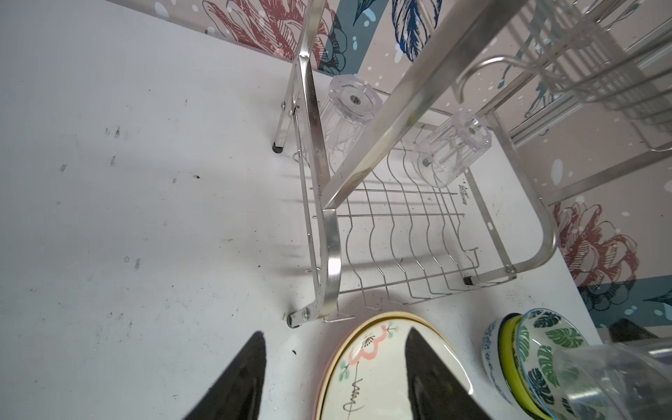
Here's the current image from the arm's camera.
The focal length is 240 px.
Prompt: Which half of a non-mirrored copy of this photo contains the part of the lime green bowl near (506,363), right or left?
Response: right

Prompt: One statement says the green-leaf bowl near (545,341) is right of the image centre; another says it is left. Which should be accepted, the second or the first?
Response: the first

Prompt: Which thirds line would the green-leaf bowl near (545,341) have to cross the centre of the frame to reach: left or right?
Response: left

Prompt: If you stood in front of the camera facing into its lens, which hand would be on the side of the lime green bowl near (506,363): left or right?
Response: left

